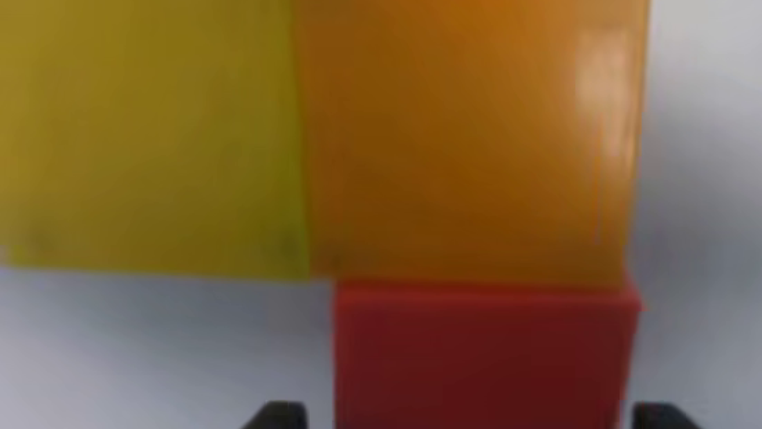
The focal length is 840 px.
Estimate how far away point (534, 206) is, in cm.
11.2
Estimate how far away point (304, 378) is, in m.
0.17
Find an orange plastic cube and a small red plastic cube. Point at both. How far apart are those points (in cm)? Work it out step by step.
Orange plastic cube: pixel (470, 112), depth ≈ 10.8 cm
Small red plastic cube: pixel (481, 406), depth ≈ 12.0 cm
Difference across the image ≈ 4.0 cm
Depth difference = 12.0 - 10.8 = 1.2 cm
Distance = √(difference across the image² + depth difference²) = √(4.0² + 1.2²) = 4.2 cm
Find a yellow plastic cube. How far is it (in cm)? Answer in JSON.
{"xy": [145, 105], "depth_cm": 11.1}
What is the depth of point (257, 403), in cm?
16.9
